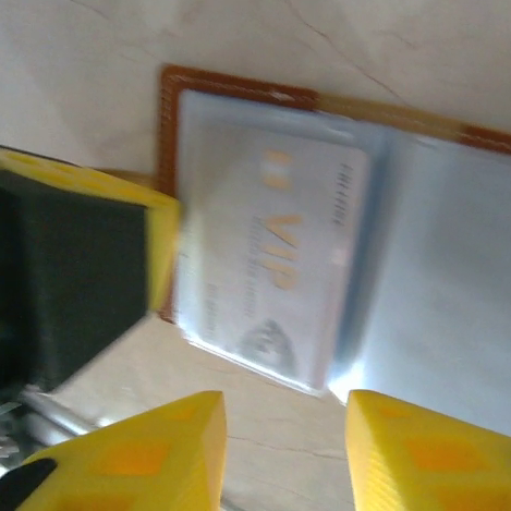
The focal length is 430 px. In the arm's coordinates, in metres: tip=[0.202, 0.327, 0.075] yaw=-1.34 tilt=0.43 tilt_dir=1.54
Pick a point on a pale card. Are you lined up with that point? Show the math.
Pale card: pixel (283, 262)
Going straight down, the gripper lands at: (349, 309)
Gap right in the image ≈ -0.023 m
Gap up in the image ≈ 0.014 m
Image right, in the arm's axes = (cos(yaw), sin(yaw)) = (cos(-1.34), sin(-1.34)) = (0.229, -0.973)
Image up, in the arm's axes = (-sin(yaw), cos(yaw)) = (0.973, 0.229)
Move = gap right · image right + gap up · image up = -0.023 · (0.229, -0.973) + 0.014 · (0.973, 0.229) = (0.008, 0.026) m
Target = tip + move = (0.202, 0.327) + (0.008, 0.026) = (0.210, 0.353) m
Distance to move = √(0.008² + 0.026²) = 0.027 m
Lined up (within 0.02 m)? 0.027 ≥ 0.02, so no
